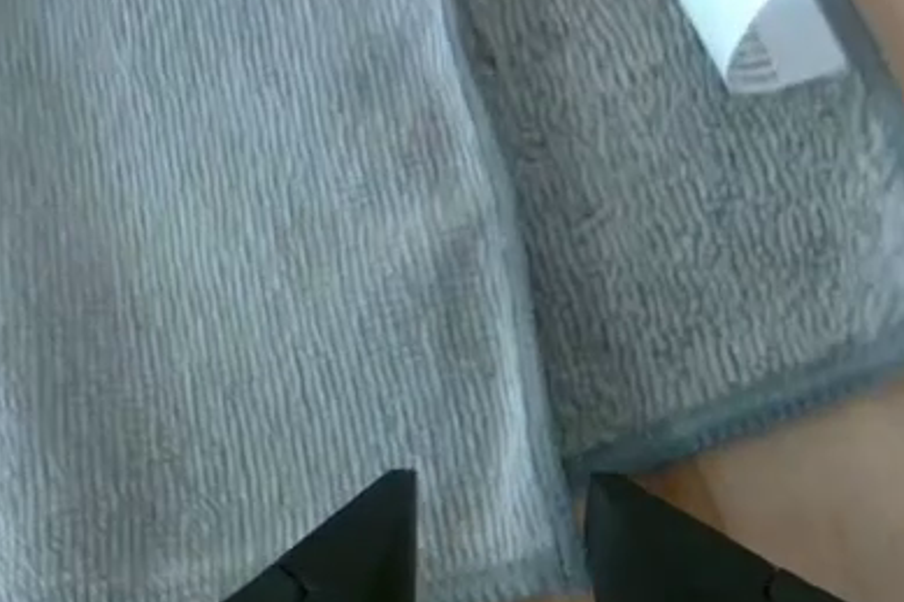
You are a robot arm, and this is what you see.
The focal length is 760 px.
From the camera's view, does the gripper sit left or right of the white care label? left
To end up at the white care label, should the grey towel at pixel [233, 189] be nudged left or right? right
Ignoring horizontal offset, is the white care label down or up from the grey towel at pixel [233, 189] in the frame? up
